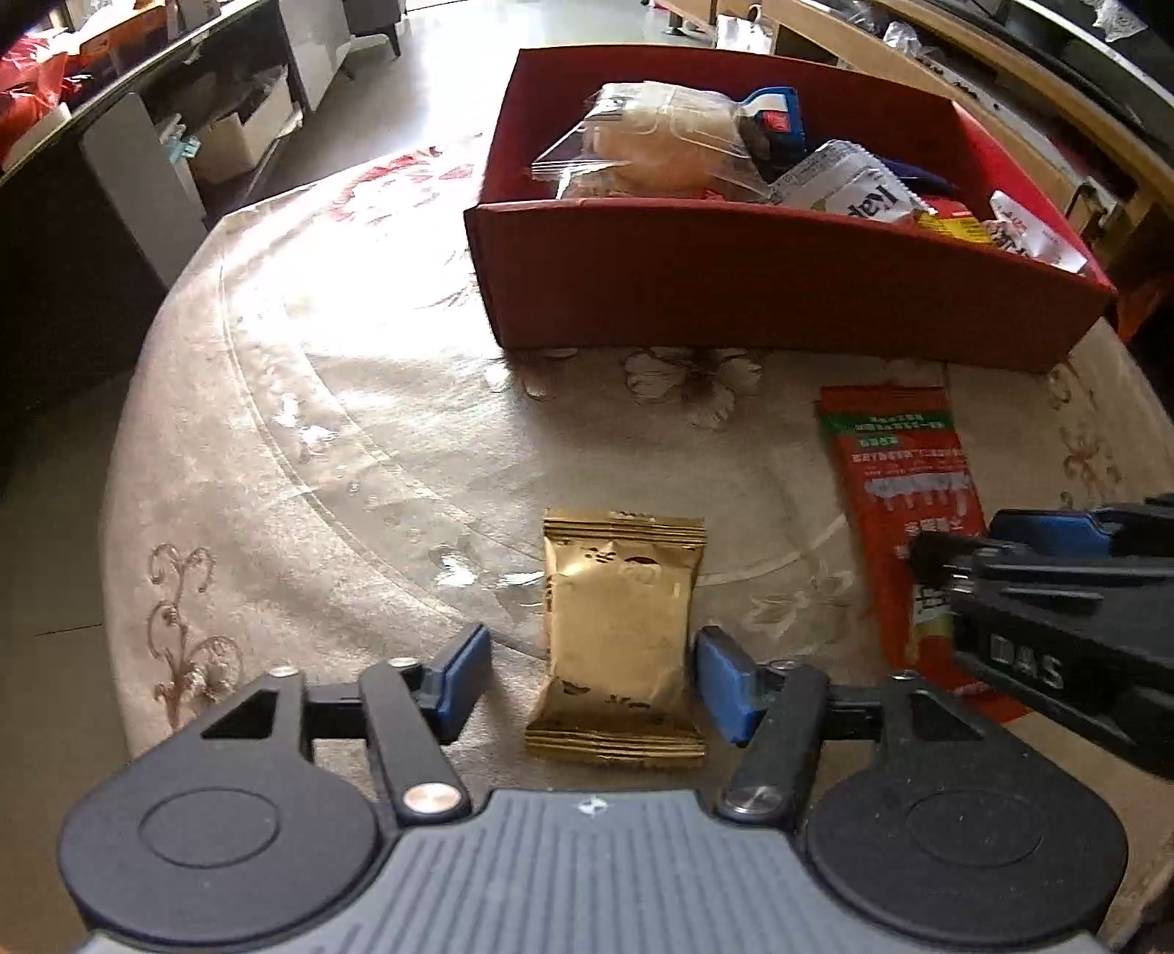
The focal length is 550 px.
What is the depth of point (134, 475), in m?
0.184
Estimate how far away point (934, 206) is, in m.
0.191
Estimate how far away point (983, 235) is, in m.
0.181
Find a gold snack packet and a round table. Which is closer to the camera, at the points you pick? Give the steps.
Gold snack packet: at (621, 639), depth ≈ 13.9 cm
Round table: at (331, 412), depth ≈ 19.3 cm
Depths: 13.9 < 19.3
Closer: gold snack packet
